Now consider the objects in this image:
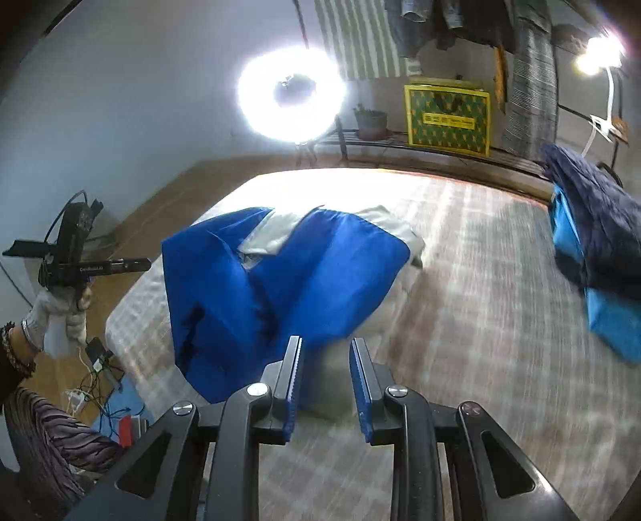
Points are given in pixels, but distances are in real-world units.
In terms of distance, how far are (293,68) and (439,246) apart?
625 millimetres

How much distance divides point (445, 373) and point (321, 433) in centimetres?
13.8

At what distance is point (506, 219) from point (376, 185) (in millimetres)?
280

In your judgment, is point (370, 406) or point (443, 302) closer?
point (370, 406)

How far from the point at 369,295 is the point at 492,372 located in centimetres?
16.3

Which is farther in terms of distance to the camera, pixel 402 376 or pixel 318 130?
pixel 318 130

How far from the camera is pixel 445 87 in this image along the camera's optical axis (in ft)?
2.114

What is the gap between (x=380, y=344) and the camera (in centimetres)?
25.2

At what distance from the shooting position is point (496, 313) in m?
0.248

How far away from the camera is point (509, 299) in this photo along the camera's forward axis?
10.04 inches

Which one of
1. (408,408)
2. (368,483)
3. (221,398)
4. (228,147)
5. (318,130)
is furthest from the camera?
(228,147)

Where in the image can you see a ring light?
[290,93]

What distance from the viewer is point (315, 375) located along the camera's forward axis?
215 millimetres

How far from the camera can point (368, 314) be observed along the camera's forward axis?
0.225 m

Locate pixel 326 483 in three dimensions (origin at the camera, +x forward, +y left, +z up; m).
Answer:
(0.168, -0.006, -0.186)

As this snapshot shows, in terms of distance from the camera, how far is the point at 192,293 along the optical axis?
0.784ft

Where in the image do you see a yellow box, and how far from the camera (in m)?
(447,116), 0.731 m

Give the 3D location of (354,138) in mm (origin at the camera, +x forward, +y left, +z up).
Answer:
(1048, -164, 670)

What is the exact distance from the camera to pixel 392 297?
0.896 feet

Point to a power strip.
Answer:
(78, 400)
